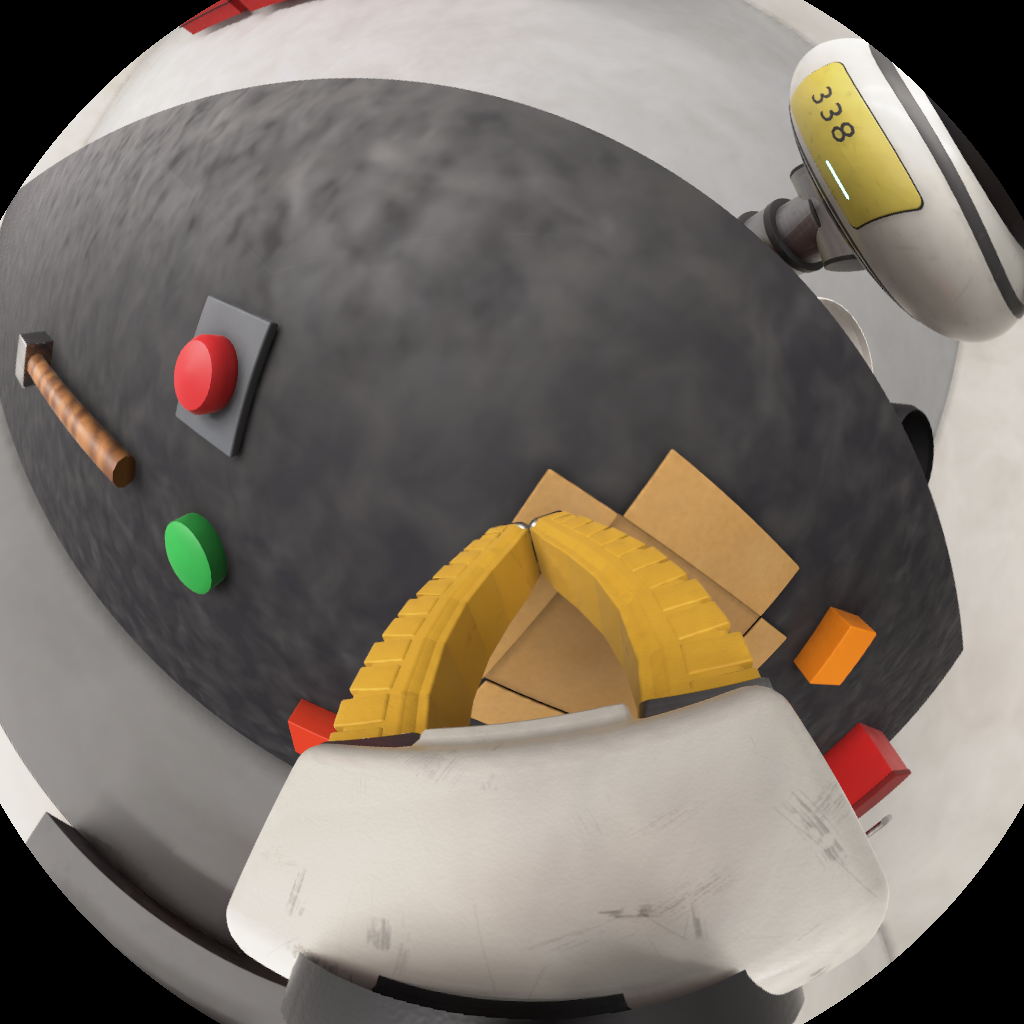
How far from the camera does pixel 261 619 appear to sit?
25.5 centimetres

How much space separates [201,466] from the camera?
20.9 cm

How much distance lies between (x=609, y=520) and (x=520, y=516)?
0.05 meters

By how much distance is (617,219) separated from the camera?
14.8cm

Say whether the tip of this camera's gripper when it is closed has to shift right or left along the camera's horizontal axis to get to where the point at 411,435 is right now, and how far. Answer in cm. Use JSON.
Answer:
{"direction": "left", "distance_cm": 6.9}

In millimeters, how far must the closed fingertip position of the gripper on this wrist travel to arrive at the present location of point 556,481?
46

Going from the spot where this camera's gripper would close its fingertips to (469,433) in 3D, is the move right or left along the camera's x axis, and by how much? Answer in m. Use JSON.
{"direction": "left", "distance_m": 0.035}

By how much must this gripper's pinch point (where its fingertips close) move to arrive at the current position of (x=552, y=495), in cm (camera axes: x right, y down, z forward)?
(1.2, -2.6, 3.2)

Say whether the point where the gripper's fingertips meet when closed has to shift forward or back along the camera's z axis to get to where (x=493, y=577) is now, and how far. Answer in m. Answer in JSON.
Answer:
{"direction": "back", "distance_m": 0.040}

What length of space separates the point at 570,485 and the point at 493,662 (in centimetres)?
14.1

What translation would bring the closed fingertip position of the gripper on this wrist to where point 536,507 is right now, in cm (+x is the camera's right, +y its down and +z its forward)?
(0.3, -1.9, 3.5)

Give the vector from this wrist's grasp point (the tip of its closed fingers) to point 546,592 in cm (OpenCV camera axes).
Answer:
(1.1, 3.5, 5.3)

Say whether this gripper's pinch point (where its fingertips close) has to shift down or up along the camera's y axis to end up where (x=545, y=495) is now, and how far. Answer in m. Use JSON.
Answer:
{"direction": "up", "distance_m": 0.026}

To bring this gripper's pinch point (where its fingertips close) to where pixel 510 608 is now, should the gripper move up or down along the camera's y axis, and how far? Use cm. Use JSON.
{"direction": "down", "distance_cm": 2.2}

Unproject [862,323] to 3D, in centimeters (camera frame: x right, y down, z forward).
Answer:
(151.9, -81.7, 83.4)

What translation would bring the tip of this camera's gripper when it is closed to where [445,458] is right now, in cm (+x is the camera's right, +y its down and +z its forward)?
(-4.9, -4.7, 3.3)

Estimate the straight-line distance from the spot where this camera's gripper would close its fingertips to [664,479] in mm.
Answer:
89

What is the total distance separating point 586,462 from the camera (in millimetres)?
198

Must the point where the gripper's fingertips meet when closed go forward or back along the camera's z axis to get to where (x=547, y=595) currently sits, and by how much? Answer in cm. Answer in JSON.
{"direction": "forward", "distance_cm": 5.4}
